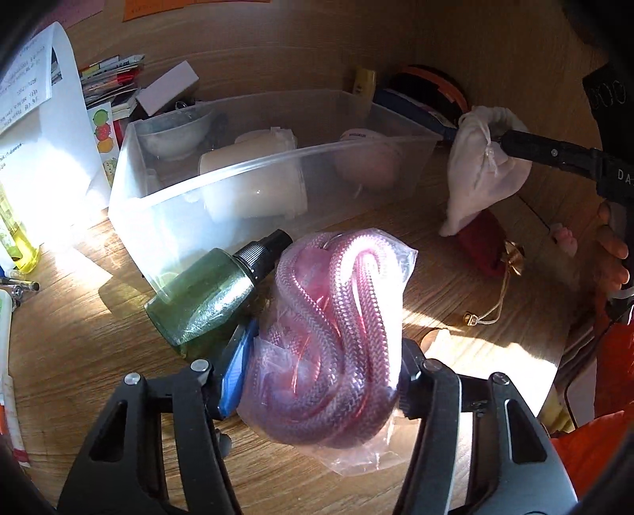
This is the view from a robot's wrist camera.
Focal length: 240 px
Looking at this photo, what's the depth of the spot at pixel (277, 177)? Reply in plain English. -> Measured from the camera, the spot at pixel (277, 177) is 12.6 cm away.
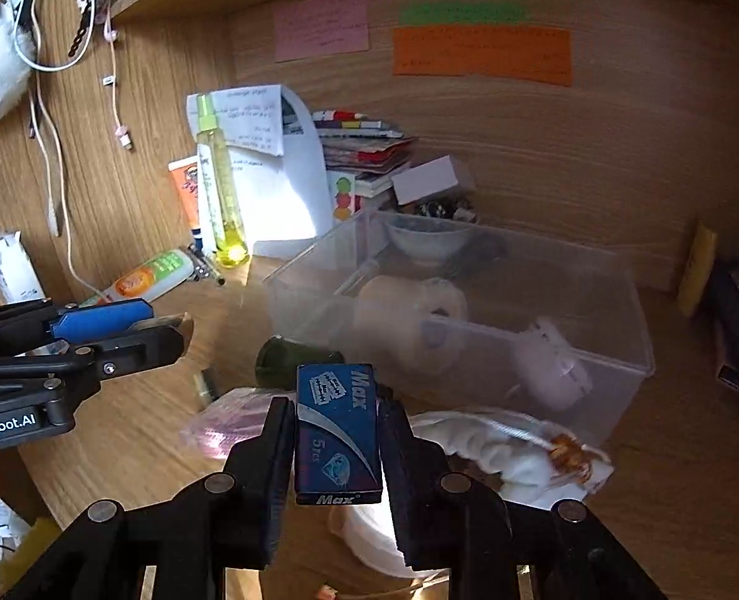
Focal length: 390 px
Looking at this photo, what's the depth of the spot at pixel (665, 322)? Reply in plain English. -> Measured from the camera, the spot at pixel (665, 322) is 31.9 cm away.
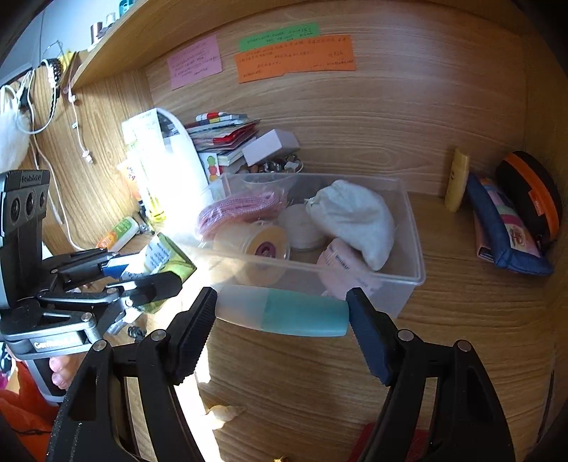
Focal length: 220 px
Looking at this photo, what's the depth of the spot at pixel (182, 404)? Reply in plain English. -> Measured from the camera, the spot at pixel (182, 404) is 14.0 cm away.
